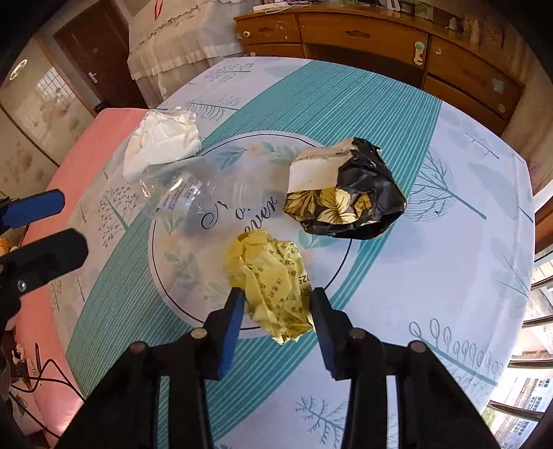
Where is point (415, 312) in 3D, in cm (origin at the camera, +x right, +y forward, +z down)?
(9.6, 11.8, 5.2)

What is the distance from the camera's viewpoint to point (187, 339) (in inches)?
2.90

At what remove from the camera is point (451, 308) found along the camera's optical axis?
0.360ft

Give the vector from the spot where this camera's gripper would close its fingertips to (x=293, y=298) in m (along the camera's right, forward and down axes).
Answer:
(0.007, -0.018, -0.004)

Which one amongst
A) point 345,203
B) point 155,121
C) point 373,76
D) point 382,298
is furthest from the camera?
point 373,76

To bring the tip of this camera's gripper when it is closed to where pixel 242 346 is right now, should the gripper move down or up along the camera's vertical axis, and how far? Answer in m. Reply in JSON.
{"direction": "down", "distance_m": 0.041}

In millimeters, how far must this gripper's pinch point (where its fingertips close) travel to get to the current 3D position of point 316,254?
41

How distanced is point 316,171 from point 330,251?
0.188ft

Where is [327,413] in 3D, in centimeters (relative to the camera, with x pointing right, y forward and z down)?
(3.4, 10.4, 12.0)

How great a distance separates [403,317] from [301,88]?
11.41 inches

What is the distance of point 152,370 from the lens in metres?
0.06

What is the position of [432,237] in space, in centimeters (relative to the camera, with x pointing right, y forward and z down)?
(12.1, 13.3, 0.0)

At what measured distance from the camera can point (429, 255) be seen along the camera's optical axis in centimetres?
12.9

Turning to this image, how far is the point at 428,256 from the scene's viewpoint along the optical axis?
0.423ft

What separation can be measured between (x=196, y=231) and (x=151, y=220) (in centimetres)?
6.7

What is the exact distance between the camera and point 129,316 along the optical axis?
0.532 feet

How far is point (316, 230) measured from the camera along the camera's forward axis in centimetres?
12.8

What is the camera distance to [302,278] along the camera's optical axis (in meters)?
0.12

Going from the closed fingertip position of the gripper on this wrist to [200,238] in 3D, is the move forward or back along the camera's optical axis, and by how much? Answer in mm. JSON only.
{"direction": "forward", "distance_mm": 46}

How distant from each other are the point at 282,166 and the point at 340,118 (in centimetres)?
9.3

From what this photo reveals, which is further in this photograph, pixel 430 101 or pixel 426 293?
pixel 430 101

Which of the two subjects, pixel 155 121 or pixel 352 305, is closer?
pixel 352 305

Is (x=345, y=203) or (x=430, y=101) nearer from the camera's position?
(x=345, y=203)

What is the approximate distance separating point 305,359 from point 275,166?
16.1 cm

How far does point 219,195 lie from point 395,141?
182 mm

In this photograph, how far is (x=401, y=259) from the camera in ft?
0.44

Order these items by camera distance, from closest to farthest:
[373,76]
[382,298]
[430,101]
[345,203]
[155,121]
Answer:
[345,203]
[382,298]
[155,121]
[430,101]
[373,76]
